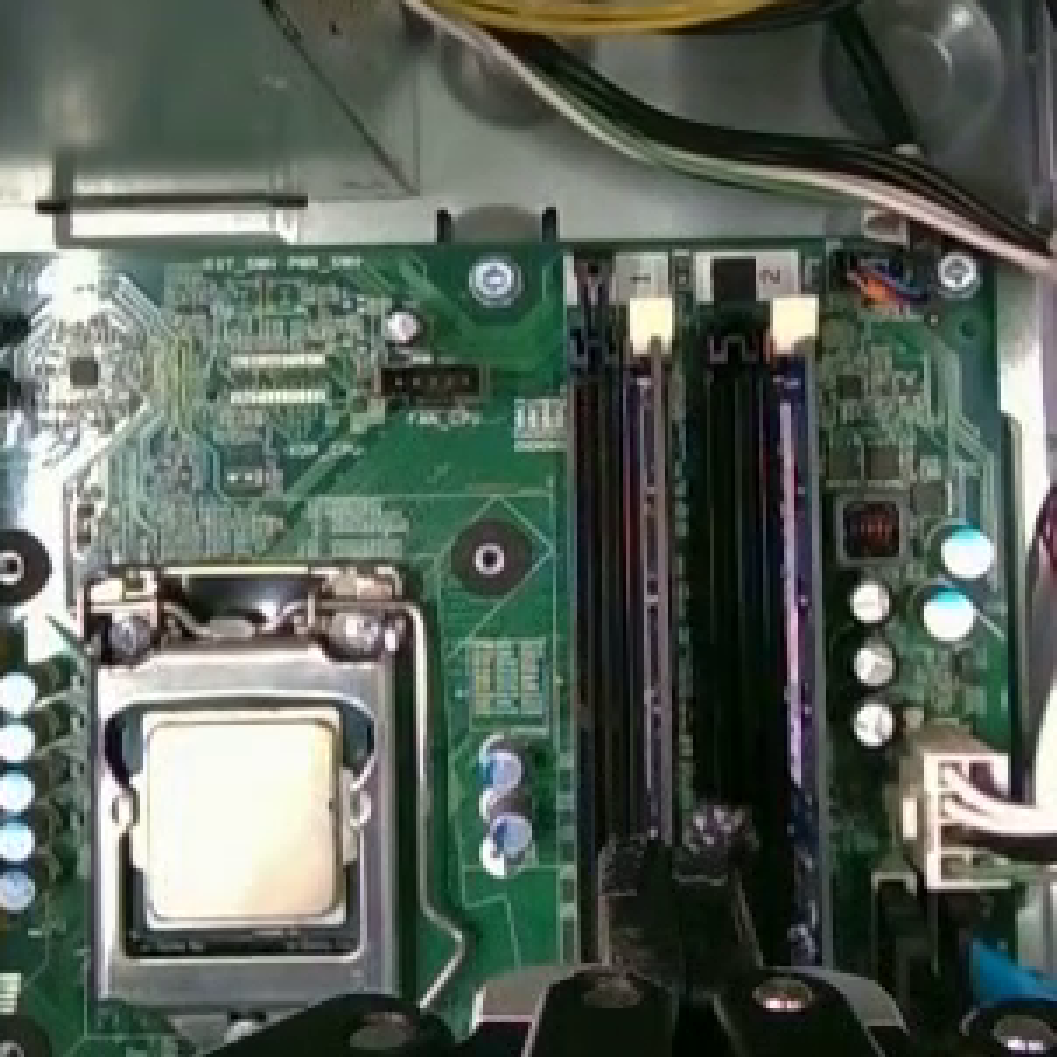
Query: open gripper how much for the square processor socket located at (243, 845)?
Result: 1.3 inches
